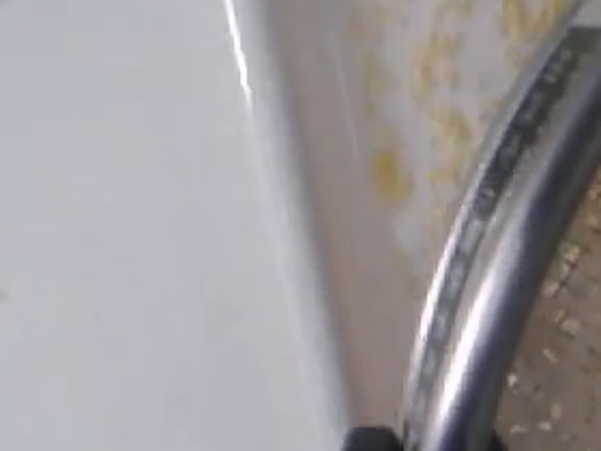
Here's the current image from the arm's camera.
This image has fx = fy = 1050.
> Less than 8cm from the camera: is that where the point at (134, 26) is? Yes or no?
no
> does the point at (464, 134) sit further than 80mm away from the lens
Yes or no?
yes
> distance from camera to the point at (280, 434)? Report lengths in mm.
about 198mm
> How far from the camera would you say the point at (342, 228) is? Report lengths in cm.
about 18.9cm
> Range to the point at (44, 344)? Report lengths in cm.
about 19.8cm
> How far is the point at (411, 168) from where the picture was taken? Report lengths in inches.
about 7.4in
